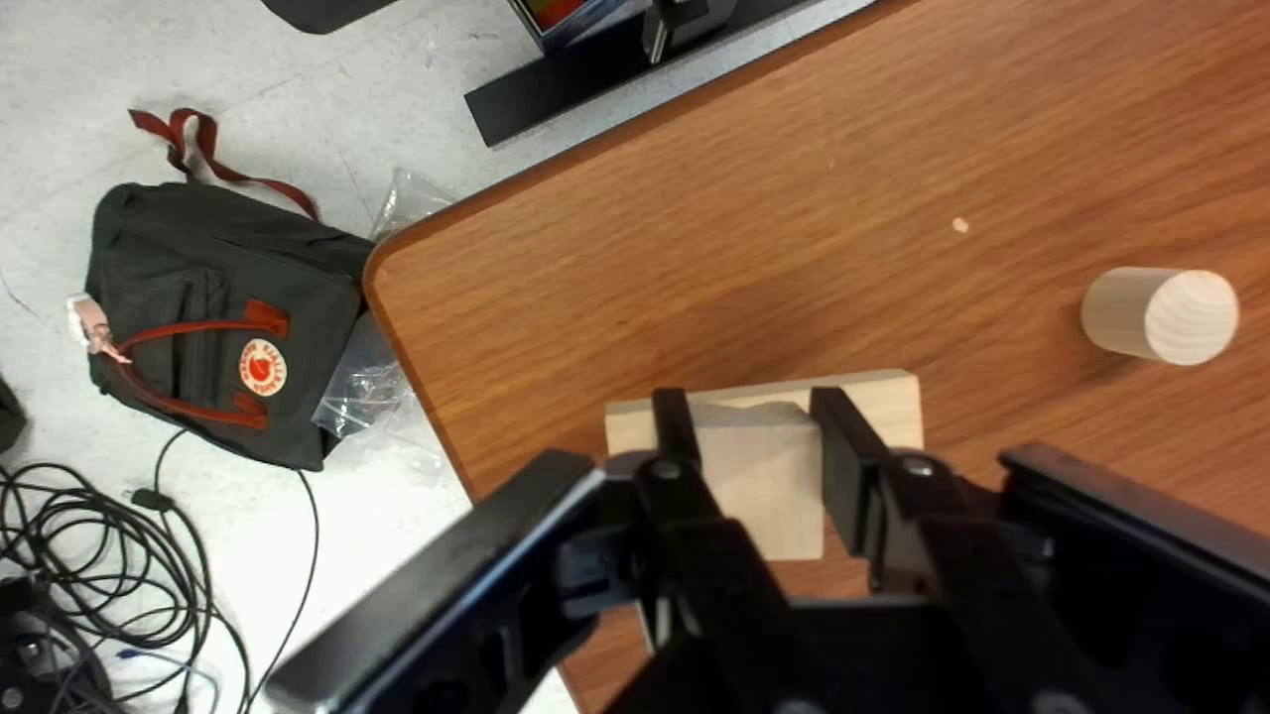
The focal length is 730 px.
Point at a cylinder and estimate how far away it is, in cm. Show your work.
Pixel: (1157, 310)
Endpoints: (1157, 360), (1161, 269)
Size in pixels = √((1161 − 1157)² + (360 − 269)²) = 91 px
Real size ≈ 2.8 cm
Distance from the camera = focal length × real size ÷ size in pixels = 730 × 2.8 ÷ 91 = 22.5 cm
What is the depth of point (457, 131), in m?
0.932
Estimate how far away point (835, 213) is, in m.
0.249
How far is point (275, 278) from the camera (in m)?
0.788
